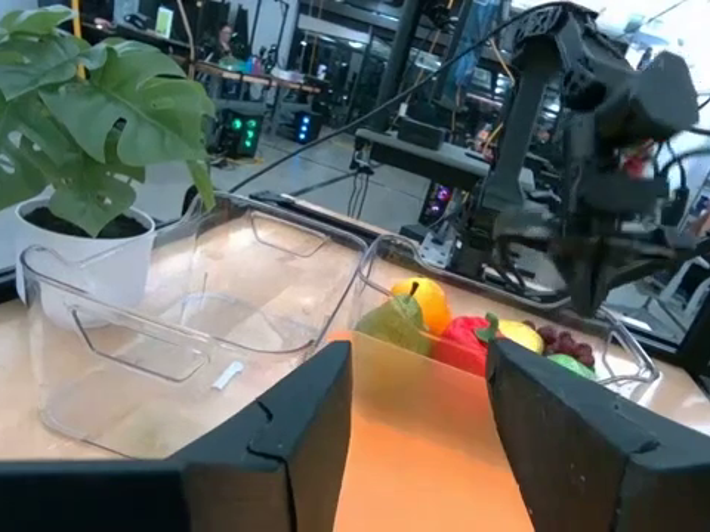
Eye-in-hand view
Depth of the surface at x=138, y=328 from the viewer, in m?
approximately 0.256 m

Depth of the surface at x=324, y=507 from the viewer, in m?
approximately 0.077 m

Depth of the surface at x=19, y=302 from the viewer, in m?
approximately 0.408 m

